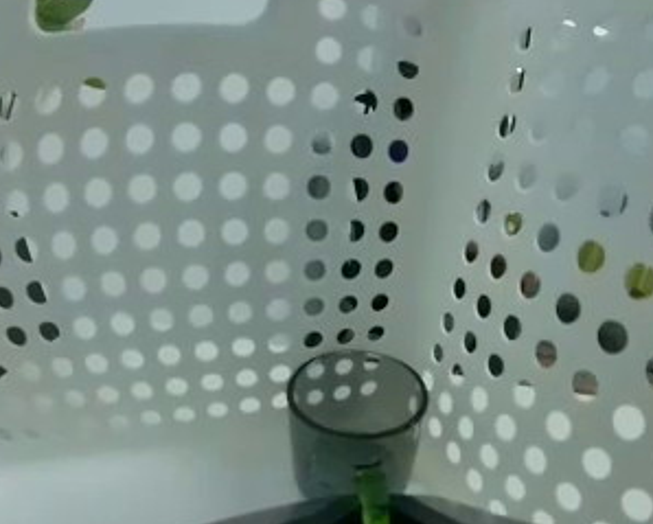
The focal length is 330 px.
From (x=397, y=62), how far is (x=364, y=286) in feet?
0.28

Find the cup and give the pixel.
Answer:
(360,415)

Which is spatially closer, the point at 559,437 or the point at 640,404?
the point at 640,404

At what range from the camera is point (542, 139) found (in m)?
0.09

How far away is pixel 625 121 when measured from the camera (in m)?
0.06

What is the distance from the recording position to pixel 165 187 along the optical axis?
10.5cm

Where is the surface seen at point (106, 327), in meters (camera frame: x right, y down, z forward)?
(-0.081, 0.021, 0.111)

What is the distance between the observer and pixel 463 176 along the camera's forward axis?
120mm

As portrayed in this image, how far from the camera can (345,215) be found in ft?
0.41

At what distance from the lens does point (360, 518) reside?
79mm

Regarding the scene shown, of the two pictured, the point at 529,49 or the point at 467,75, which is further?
the point at 467,75

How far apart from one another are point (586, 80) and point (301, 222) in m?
0.10

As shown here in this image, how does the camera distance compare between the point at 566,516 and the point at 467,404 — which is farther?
the point at 467,404

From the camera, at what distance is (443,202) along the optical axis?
0.13 metres

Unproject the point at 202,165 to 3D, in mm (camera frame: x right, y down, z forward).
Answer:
(-40, -32, 107)

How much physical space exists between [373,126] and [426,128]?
0.068 ft

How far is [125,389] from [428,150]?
0.15 m

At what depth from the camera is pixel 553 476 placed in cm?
7.3
